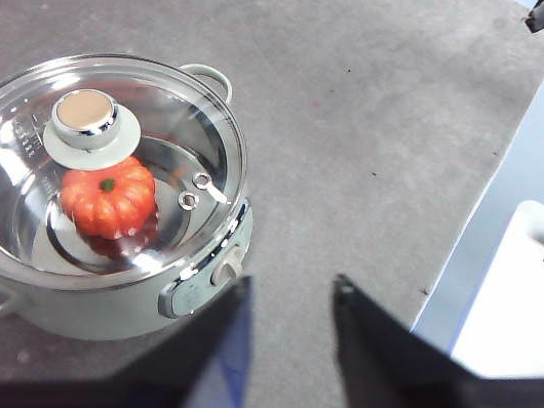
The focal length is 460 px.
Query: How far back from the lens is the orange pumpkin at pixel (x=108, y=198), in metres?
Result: Around 0.420 metres
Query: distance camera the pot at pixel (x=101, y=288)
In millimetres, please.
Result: Around 343 millimetres
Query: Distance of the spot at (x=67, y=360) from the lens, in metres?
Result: Around 0.450 metres
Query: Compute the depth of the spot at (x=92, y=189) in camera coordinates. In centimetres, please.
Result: Around 42.2 centimetres
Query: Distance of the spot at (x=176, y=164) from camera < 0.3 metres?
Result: No
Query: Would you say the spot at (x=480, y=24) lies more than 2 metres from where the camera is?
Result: No
